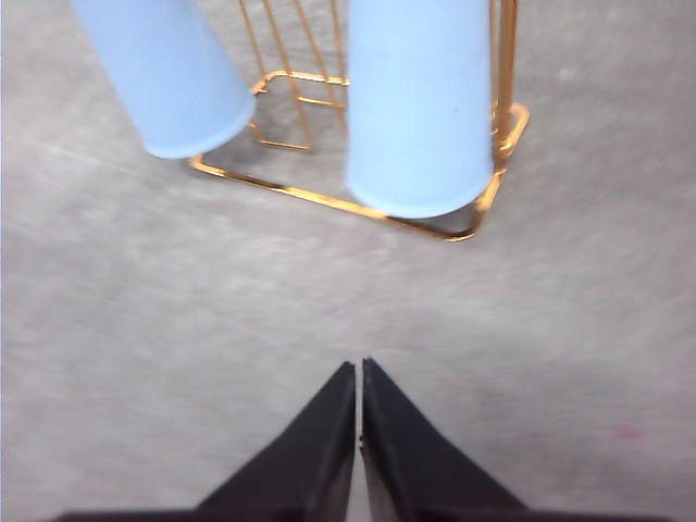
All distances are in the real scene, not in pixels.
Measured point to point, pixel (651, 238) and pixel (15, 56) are 66.3 cm apart.
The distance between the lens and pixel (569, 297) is 26.2 cm.
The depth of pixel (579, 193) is 30.3 cm.
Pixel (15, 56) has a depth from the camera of 56.2 cm.
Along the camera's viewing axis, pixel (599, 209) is 29.3 cm out.
